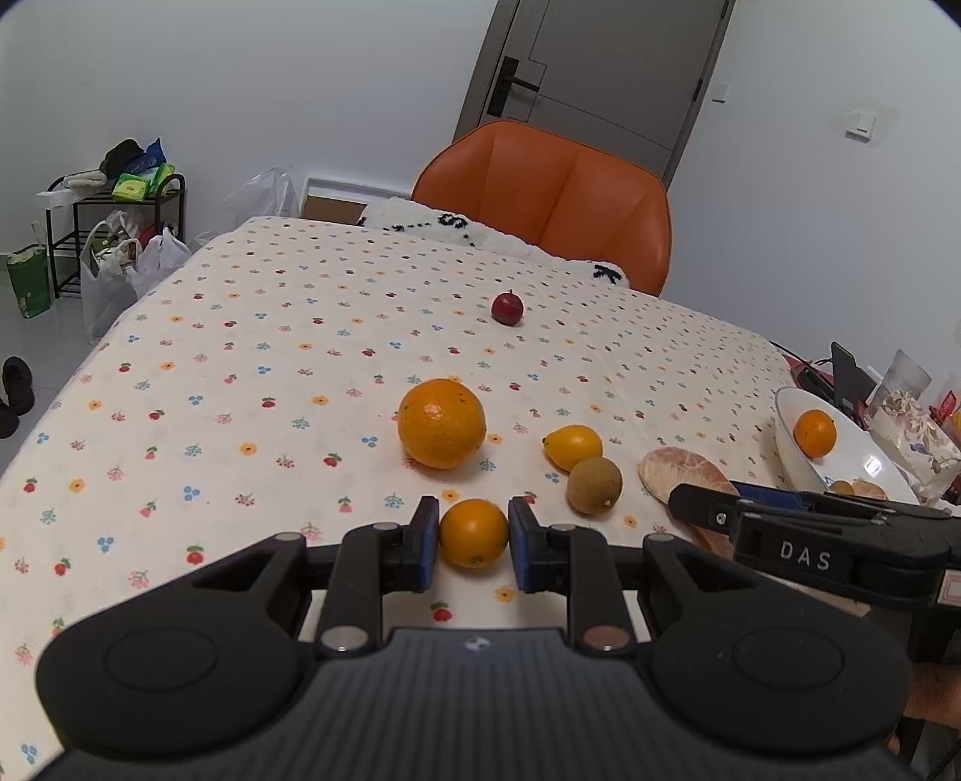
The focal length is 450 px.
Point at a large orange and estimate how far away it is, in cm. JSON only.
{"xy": [442, 426], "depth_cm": 17.8}
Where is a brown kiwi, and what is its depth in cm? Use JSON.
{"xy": [595, 483], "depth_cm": 18.6}
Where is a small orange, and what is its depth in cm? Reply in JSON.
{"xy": [815, 435], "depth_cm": 29.0}
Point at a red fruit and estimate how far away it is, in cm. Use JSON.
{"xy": [509, 307], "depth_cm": 32.5}
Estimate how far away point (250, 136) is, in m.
1.251
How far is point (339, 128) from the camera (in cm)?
130.7
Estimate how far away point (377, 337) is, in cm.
26.8
